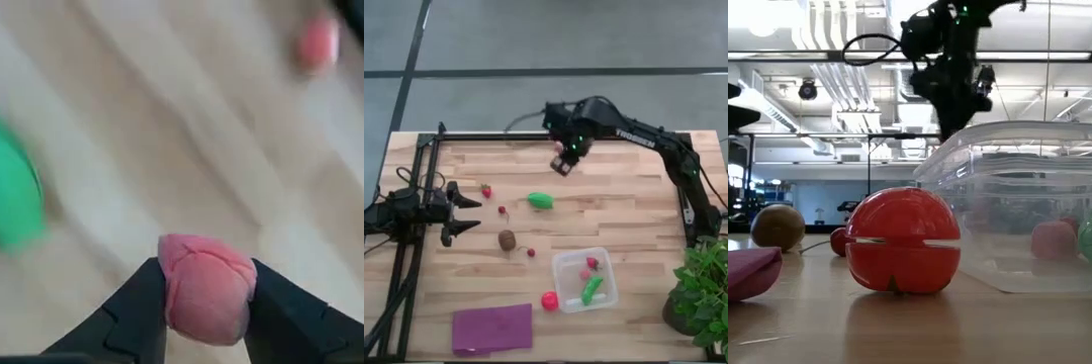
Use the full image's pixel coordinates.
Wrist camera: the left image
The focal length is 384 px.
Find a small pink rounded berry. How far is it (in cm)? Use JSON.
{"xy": [205, 287], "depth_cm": 9.2}
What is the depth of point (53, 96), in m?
0.266
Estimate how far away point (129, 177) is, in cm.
27.7
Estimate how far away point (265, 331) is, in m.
0.085
